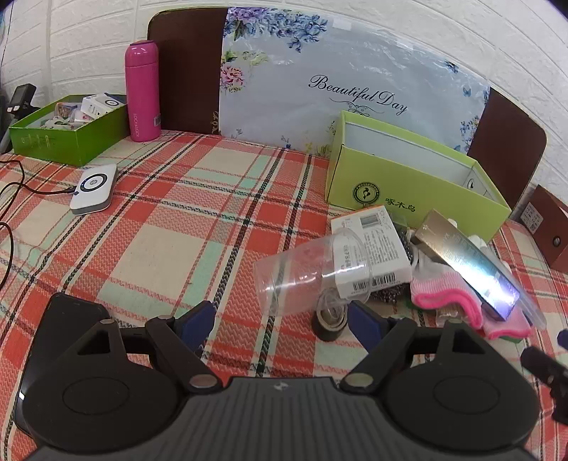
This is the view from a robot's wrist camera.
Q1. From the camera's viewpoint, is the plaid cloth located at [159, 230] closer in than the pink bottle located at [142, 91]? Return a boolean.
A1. True

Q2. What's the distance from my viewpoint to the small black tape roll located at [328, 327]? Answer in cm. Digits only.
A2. 20.3

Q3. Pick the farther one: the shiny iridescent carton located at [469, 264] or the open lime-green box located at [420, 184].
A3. open lime-green box

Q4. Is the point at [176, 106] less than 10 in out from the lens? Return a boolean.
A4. False

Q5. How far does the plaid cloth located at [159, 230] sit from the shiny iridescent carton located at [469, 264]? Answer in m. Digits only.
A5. 0.328

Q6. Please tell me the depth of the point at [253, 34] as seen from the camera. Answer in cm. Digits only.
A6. 33.3

